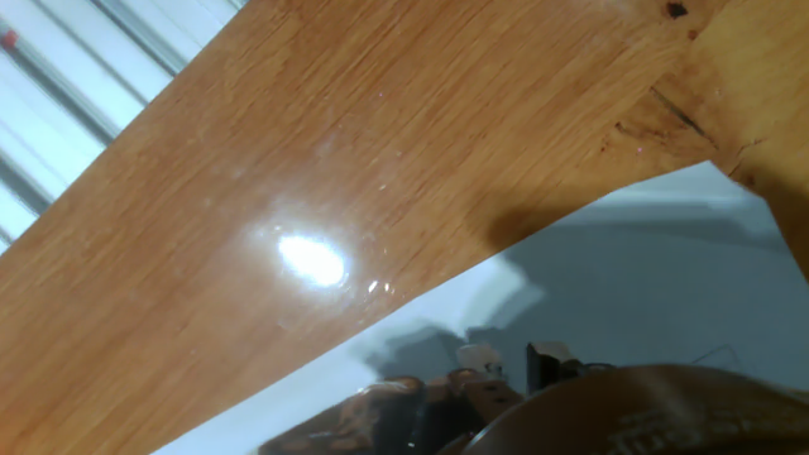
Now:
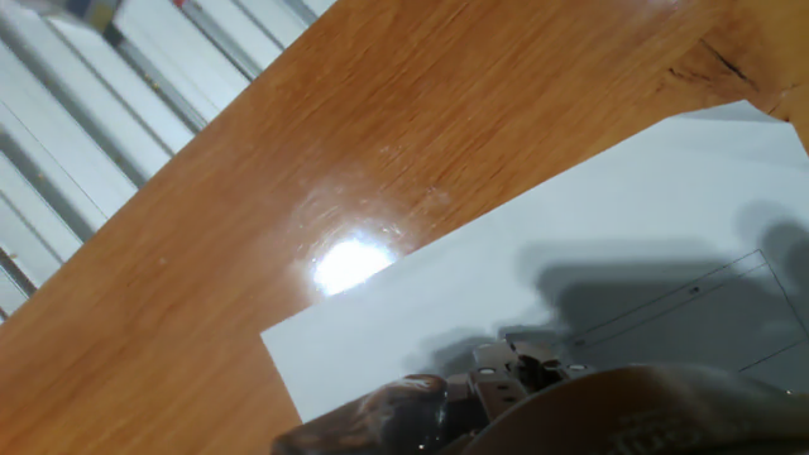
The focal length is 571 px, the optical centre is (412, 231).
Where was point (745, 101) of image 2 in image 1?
[707, 163]
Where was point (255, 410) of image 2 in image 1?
out of view
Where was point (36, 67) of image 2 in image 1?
out of view
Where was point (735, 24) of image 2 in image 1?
[690, 69]
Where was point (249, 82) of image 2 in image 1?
[104, 148]
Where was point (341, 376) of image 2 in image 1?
out of view
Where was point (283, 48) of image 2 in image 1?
[146, 103]
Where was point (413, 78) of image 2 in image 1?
[312, 140]
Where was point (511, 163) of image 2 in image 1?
[434, 241]
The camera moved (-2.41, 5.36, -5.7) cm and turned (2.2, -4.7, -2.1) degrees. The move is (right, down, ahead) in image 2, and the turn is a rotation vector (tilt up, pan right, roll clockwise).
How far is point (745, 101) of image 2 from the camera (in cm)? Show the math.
Match in image 1: (707, 163)
Lens distortion: small
Without the rotation = (707, 163) rotated by (-2.2, 4.7, 2.1) degrees = (770, 195)
Parallax in y = 195 - 101 = 94 px
Pixels from centre = 195 - 231 = -36 px
Depth = (focal length × move down - pixels from centre × move ahead) / parallax = (571 × 5.36 - (-36) × (-5.7)) / 94 = (3060.56 - 205.2) / 94 = 2855.36 / 94 = 30.4 cm
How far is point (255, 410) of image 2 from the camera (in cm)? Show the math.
Match in image 1: out of view, so can't triangulate
Depth ≈ 31.8 cm
